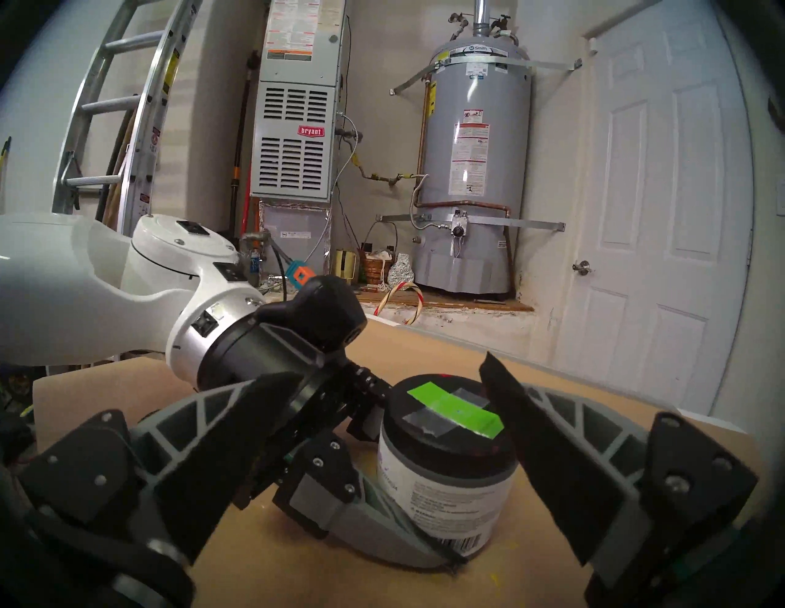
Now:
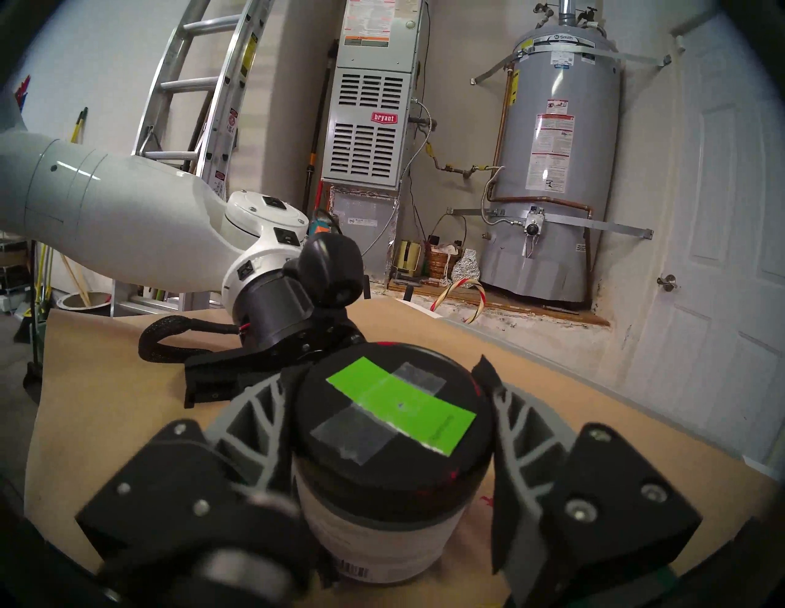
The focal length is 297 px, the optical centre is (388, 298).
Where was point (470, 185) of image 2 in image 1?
[396, 192]
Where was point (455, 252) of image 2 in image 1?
[389, 257]
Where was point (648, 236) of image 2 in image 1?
[560, 228]
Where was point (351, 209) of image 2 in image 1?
[283, 222]
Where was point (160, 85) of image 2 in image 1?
[81, 107]
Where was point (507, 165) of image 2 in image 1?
[430, 173]
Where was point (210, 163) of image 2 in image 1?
[134, 186]
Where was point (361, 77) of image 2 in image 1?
[285, 91]
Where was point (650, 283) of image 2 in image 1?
[567, 269]
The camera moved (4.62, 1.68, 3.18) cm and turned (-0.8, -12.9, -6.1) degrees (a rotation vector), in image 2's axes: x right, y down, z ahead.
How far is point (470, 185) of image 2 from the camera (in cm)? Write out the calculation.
In image 1: (396, 192)
Lens distortion: small
With the camera's turn undone = (396, 192) rotated by (0.8, 12.9, 6.1) degrees = (477, 188)
Shift in x = 477 - 470 = 7 px, too small to triangulate
Depth by eye ~ 194.3 cm
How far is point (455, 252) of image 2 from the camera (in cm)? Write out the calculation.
In image 1: (389, 257)
Lens distortion: small
With the camera's turn undone = (389, 257) rotated by (0.8, 12.9, 6.1) degrees = (462, 256)
Shift in x = 462 - 455 = 7 px, too small to triangulate
Depth by eye ~ 166.2 cm
